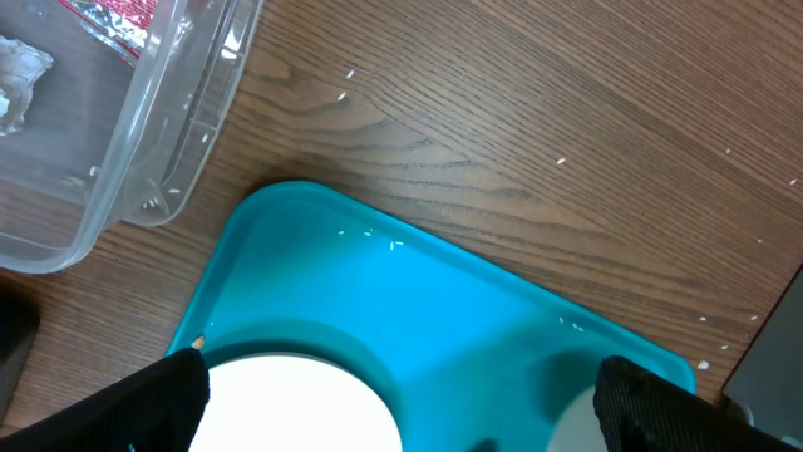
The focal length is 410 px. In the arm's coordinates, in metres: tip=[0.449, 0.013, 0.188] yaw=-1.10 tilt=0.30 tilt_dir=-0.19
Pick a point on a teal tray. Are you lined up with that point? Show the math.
Teal tray: pixel (333, 284)
Where the gripper would land: (349, 217)
Error right in the picture ≈ -0.011 m
Error up in the picture ≈ -0.048 m
Picture right, in the arm's axes = (cos(yaw), sin(yaw)) = (cos(-1.10), sin(-1.10)) = (0.454, -0.891)
Picture up, in the arm's axes = (-sin(yaw), cos(yaw)) = (0.891, 0.454)
Move = error right × picture right + error up × picture up = -0.011 × (0.454, -0.891) + (-0.048) × (0.891, 0.454) = (-0.048, -0.012) m
Target = tip + move = (0.449, 0.013) + (-0.048, -0.012) = (0.401, 0.001) m
Length of the move = √((-0.048)² + (-0.012)²) = 0.049 m
Lined up (within 0.02 m)? 0.049 ≥ 0.02, so no
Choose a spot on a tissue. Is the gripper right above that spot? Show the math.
Tissue: pixel (26, 62)
Where the gripper would land: (349, 217)
Error right in the picture ≈ -0.172 m
Error up in the picture ≈ 0.091 m
Picture right, in the arm's axes = (cos(yaw), sin(yaw)) = (cos(-1.10), sin(-1.10)) = (0.454, -0.891)
Picture up, in the arm's axes = (-sin(yaw), cos(yaw)) = (0.891, 0.454)
Move = error right × picture right + error up × picture up = -0.172 × (0.454, -0.891) + 0.091 × (0.891, 0.454) = (0.003, 0.195) m
Target = tip + move = (0.449, 0.013) + (0.003, 0.195) = (0.452, 0.208) m
Length of the move = √(0.003² + 0.195²) = 0.195 m
Lined up (within 0.02 m)? 0.195 ≥ 0.02, so no
